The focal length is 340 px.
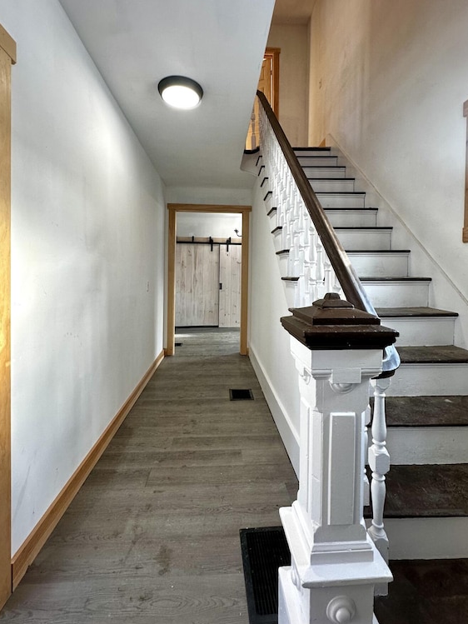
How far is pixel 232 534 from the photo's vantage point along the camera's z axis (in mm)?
1517

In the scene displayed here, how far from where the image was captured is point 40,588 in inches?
49.4

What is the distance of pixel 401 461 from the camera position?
58.2 inches

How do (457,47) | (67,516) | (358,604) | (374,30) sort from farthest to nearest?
(374,30) > (457,47) > (67,516) > (358,604)

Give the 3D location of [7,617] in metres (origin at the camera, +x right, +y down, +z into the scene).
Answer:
(-0.76, 1.02, 1.16)

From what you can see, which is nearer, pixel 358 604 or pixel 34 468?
pixel 358 604

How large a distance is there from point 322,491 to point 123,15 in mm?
2049

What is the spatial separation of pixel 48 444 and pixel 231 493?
927 millimetres

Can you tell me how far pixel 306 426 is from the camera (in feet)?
2.63

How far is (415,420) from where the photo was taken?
146cm

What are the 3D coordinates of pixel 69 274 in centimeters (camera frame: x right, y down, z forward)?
(-82, -19, 167)

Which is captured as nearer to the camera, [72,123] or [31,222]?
[31,222]

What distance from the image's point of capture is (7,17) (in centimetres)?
113

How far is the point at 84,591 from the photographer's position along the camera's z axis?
125cm

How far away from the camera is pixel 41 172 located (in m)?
1.37

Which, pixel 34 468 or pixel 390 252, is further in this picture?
pixel 390 252

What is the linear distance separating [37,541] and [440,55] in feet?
11.0

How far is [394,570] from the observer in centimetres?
123

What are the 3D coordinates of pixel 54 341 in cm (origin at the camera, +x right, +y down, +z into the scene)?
(-81, 13, 153)

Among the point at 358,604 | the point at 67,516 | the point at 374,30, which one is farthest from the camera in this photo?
the point at 374,30

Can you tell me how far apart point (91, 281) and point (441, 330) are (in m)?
2.06

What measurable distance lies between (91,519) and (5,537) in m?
0.47

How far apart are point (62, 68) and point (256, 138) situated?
2.76 meters
